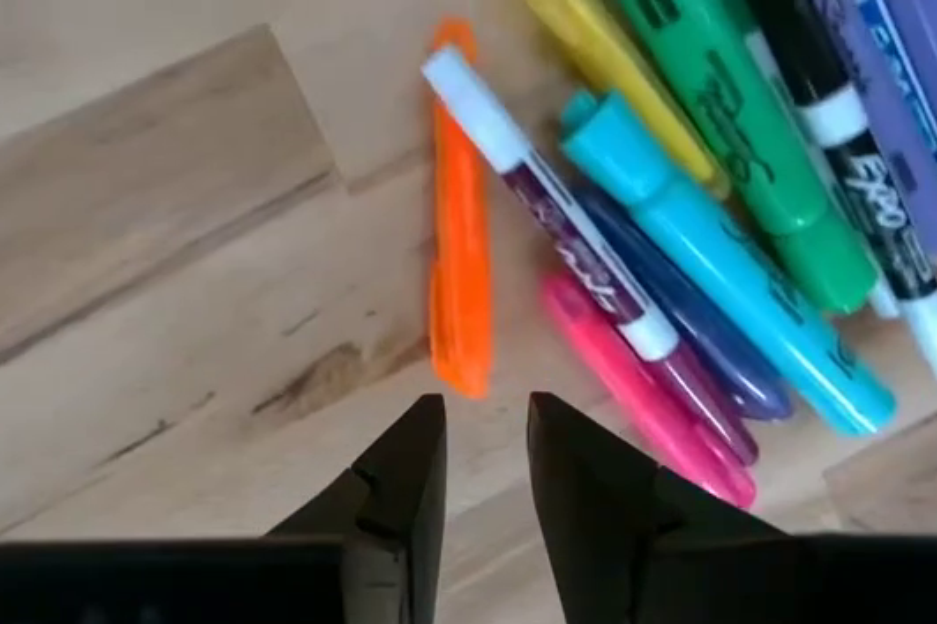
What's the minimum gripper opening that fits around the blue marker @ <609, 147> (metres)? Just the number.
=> 0.017
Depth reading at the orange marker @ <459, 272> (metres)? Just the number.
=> 0.140
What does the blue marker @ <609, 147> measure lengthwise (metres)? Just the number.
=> 0.119
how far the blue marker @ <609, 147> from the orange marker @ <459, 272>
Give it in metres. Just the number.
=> 0.045
